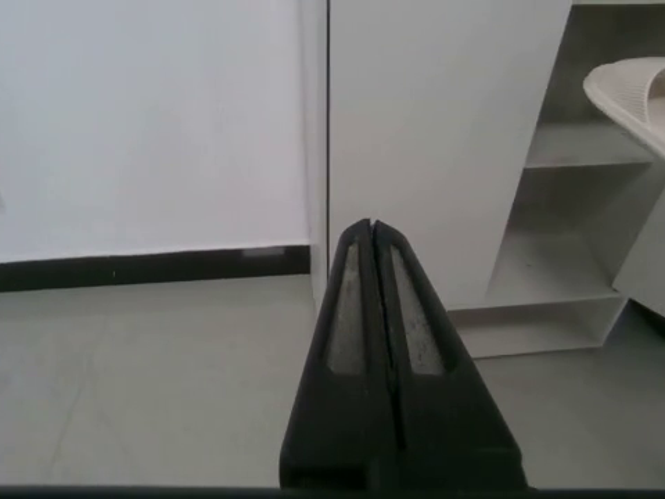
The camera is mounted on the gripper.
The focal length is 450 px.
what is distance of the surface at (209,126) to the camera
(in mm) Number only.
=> 775
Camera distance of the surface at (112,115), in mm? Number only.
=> 745
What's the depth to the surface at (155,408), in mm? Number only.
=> 739
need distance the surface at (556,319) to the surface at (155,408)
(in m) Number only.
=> 0.759
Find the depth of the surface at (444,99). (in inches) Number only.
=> 20.2
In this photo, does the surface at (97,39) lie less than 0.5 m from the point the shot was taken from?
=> No
